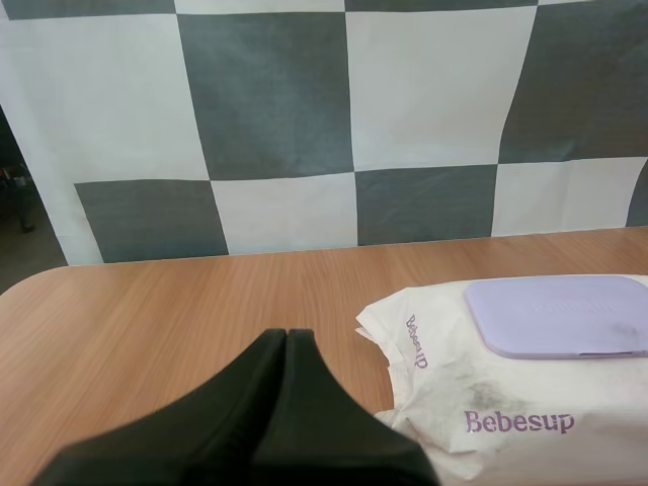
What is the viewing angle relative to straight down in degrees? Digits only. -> 61
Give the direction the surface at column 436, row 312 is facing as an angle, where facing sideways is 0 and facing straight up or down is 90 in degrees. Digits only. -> 64
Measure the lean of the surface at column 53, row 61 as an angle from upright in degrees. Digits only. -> 2
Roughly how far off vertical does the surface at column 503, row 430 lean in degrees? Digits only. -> 46
